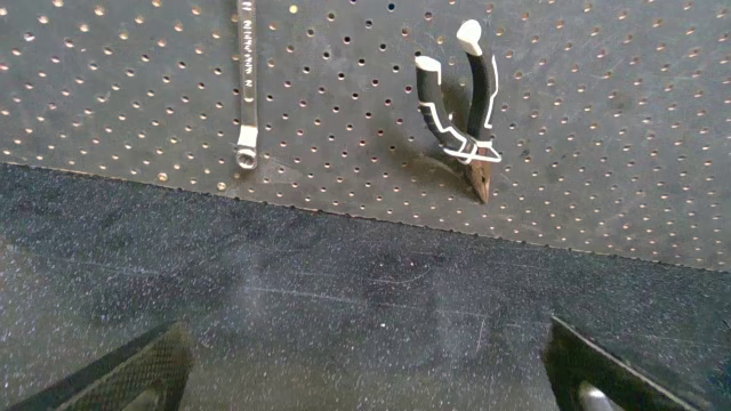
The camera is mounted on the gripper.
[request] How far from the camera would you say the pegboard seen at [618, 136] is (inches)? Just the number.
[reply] 12
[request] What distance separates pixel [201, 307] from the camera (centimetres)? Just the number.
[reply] 26
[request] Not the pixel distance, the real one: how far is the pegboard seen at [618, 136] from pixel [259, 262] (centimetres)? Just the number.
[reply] 31
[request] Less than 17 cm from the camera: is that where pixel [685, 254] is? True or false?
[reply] false
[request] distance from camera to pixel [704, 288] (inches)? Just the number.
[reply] 15
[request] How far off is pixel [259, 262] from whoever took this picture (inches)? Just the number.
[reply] 12
